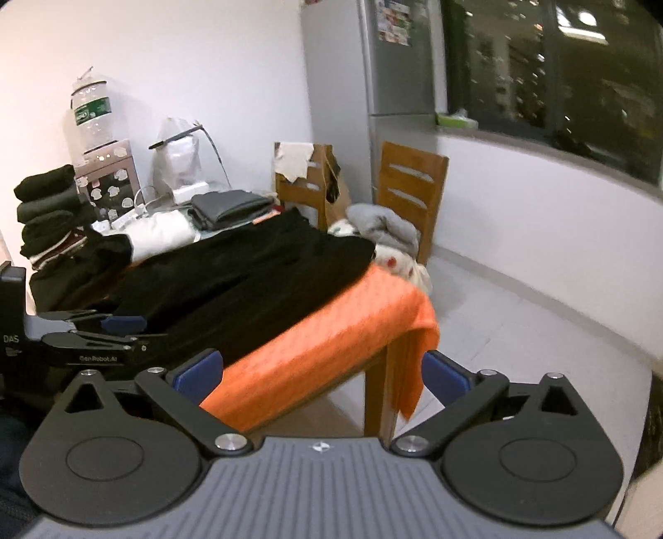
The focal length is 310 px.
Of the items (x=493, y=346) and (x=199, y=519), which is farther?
(x=493, y=346)

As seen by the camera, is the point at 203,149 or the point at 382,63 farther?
the point at 203,149

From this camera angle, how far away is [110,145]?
0.943 meters

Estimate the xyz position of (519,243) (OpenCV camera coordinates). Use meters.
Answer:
(1.134, -0.201, 1.517)

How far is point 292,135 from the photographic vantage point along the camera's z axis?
1.660m

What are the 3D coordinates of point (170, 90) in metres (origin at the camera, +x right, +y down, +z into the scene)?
(-0.735, -0.902, 1.148)

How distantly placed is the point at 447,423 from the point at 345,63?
163.2cm

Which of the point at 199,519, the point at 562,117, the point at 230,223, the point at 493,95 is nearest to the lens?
the point at 199,519

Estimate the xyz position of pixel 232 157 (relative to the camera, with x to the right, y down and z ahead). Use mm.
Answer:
(-485, -642, 1507)

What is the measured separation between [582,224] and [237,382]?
65.18 inches

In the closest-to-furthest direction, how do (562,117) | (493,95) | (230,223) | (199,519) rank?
(199,519) → (230,223) → (562,117) → (493,95)

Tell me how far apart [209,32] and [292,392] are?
163.4cm

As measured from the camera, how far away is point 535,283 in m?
1.516

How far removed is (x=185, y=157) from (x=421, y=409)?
53.45 inches

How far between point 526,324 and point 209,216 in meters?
1.624

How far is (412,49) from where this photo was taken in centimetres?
124.7

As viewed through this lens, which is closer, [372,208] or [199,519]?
[199,519]

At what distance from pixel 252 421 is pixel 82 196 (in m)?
0.826

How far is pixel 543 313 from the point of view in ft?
4.826

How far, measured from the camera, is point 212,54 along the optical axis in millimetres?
1173

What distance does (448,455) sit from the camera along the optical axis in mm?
50

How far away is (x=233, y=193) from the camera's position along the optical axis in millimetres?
1026

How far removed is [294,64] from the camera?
57.20 inches
